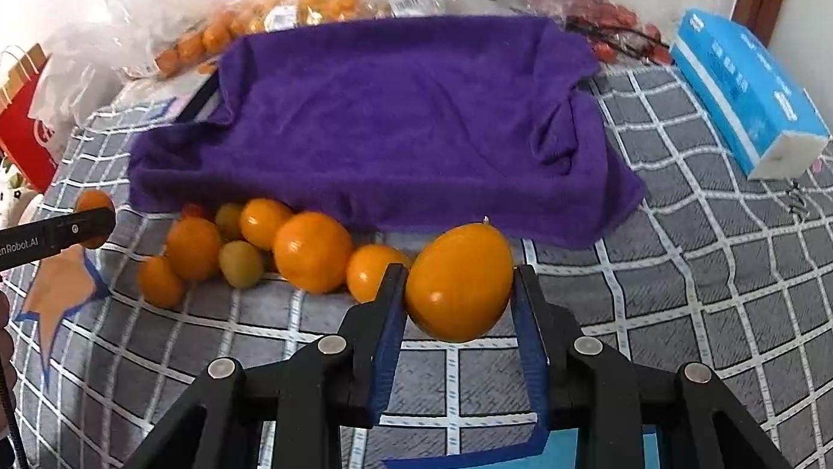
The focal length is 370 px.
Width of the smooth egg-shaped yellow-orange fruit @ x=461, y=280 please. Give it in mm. Approx. 30 mm.
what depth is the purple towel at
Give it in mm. Approx. 265 mm.
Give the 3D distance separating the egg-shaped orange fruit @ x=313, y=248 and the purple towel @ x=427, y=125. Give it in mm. Approx. 130 mm.
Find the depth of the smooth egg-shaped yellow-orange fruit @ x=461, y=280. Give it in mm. Approx. 100 mm.
